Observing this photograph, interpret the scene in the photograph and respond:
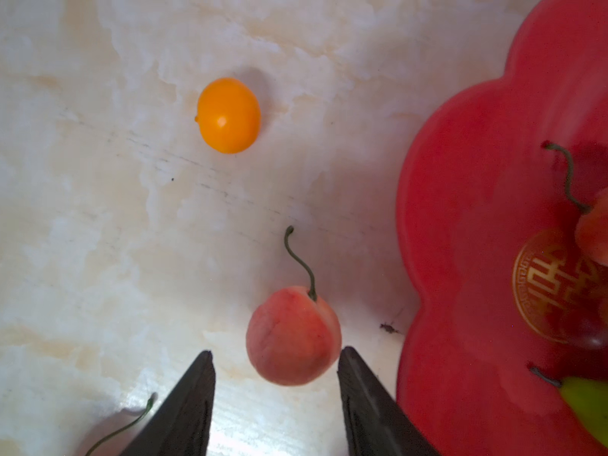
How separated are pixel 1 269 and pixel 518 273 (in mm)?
282

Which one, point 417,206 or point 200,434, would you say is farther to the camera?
point 417,206

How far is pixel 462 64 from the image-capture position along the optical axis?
16.2cm

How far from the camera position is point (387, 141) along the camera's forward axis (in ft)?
0.501

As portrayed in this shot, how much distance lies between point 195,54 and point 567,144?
8.58 inches

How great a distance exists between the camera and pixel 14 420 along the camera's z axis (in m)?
0.118

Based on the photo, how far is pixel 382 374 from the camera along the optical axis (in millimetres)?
148

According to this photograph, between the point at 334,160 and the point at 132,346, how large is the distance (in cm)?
14.4

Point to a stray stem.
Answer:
(143, 414)

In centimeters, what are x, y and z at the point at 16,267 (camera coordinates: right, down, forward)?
(-15.2, 2.0, 11.9)

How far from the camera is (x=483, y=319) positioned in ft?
0.511

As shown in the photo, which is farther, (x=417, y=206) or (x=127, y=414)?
(x=127, y=414)

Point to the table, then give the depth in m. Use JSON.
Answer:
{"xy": [40, 236], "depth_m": 0.122}

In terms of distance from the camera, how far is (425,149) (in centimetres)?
9.9

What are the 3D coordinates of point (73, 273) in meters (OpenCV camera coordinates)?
(-0.123, 0.023, 0.124)

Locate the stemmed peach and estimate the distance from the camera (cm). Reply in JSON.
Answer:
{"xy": [292, 335], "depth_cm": 10.2}

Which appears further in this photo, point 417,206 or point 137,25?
point 137,25

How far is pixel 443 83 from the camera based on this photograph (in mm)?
159

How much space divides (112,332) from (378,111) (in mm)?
186

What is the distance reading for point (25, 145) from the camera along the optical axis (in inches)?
4.78
